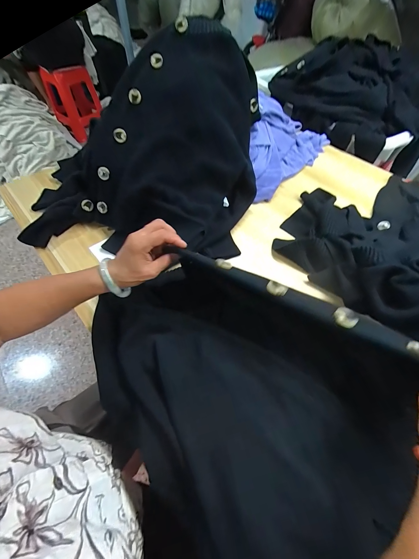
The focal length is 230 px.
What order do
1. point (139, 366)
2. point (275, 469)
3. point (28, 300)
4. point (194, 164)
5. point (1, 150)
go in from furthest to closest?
point (1, 150) > point (194, 164) > point (139, 366) > point (28, 300) > point (275, 469)

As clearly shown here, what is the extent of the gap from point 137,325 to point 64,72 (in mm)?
2508

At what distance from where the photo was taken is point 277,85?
3.215 ft

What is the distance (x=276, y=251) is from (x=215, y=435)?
0.404 metres

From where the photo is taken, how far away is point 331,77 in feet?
2.826

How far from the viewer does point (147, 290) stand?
0.435m

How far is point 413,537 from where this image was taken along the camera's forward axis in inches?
8.36

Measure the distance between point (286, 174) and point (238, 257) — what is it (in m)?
0.344

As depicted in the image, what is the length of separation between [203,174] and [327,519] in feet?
2.006

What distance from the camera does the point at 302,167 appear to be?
30.08 inches

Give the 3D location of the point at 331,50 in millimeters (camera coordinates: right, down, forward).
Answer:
(441, -831, 842)

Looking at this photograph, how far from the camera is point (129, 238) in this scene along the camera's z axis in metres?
0.355

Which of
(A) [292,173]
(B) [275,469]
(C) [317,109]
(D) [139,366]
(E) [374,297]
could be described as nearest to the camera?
(B) [275,469]

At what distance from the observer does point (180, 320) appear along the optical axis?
398mm

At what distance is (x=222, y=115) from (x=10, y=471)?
2.423 ft

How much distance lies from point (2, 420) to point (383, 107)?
128.1cm

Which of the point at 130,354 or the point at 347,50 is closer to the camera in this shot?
the point at 130,354

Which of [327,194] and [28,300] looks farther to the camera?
[327,194]

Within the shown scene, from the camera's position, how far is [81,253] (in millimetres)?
545

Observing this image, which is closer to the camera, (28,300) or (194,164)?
(28,300)

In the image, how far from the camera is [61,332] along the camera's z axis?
3.805ft

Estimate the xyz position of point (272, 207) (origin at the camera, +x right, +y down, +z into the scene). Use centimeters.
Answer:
(17.9, -20.5, 65.8)

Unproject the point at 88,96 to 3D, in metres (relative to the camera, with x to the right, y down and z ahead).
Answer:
(-0.973, -1.466, 1.862)
